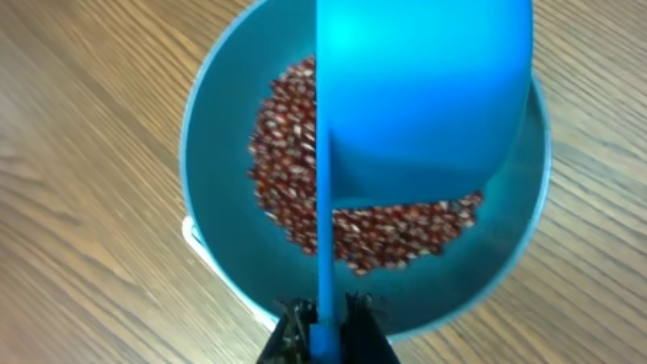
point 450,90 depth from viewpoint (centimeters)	9
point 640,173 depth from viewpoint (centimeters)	26
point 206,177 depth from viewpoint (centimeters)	24
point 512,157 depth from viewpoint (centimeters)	22
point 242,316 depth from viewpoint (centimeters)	33
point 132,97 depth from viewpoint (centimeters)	36
